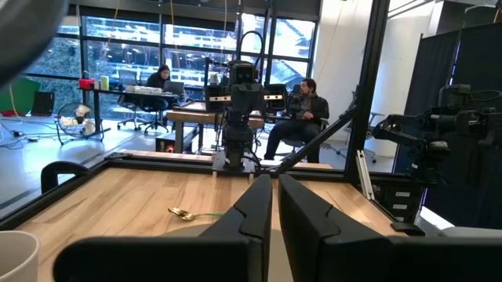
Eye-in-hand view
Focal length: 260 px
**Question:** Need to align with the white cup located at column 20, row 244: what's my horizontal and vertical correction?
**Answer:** The horizontal and vertical correction to target the white cup located at column 20, row 244 is 23.9cm to the left and 12.2cm down.

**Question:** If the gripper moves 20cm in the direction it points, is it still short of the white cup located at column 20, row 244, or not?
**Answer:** Nope

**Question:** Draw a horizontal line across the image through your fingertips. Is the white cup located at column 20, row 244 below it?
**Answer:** Yep.

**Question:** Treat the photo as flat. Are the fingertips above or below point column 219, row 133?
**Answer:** In the photo, the fingertips are below point column 219, row 133.

